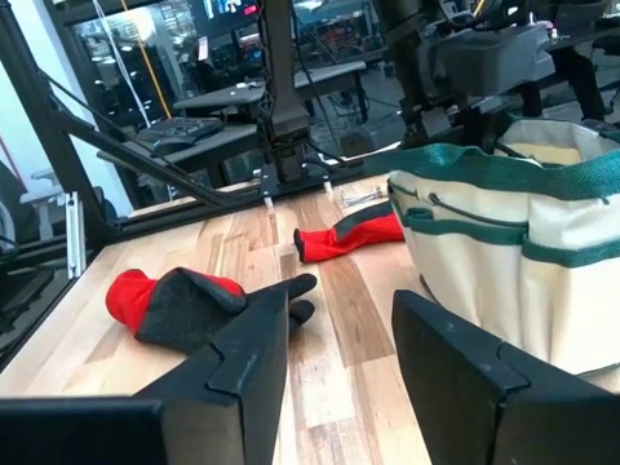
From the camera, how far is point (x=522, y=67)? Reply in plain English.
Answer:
Point (x=522, y=67) is at a depth of 26.9 cm.
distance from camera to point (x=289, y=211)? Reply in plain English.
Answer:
The camera sees point (x=289, y=211) at a depth of 69.3 cm.
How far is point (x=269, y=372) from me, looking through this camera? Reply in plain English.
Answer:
Measured from the camera, point (x=269, y=372) is 7.7 cm away.
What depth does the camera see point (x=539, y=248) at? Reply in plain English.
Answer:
Relative to the camera, point (x=539, y=248) sits at a depth of 21.2 cm.
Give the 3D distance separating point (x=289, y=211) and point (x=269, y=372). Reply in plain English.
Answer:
The vector from point (x=289, y=211) to point (x=269, y=372) has a length of 61.9 cm.
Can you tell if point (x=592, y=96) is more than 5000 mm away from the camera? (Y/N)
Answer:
N
